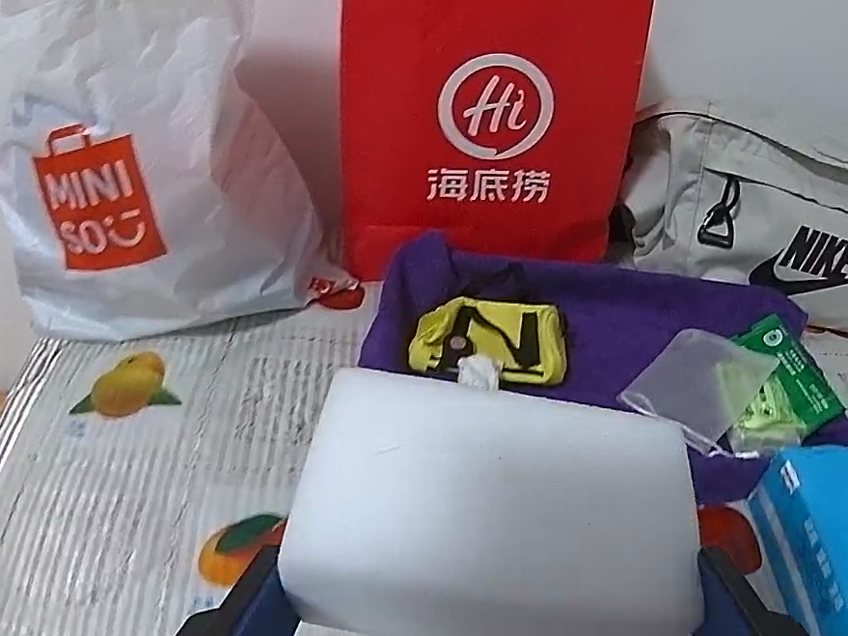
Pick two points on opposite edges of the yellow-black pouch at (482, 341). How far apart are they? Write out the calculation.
Actual span ≈ 10.6 cm
Edge pixels: (412, 335), (567, 350)
Span in pixels = √((567 − 412)² + (350 − 335)²) = 156 px
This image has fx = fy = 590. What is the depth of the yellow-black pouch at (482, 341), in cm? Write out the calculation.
Depth = focal length × actual span / span in pixels = 590 × 10.6 / 156 = 40.1 cm
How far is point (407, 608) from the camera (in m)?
0.102
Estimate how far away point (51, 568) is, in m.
0.260
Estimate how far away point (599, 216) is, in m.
0.485
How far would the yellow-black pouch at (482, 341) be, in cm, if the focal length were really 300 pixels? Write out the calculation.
Depth = focal length × actual span / span in pixels = 300 × 10.6 / 156 = 20.4 cm
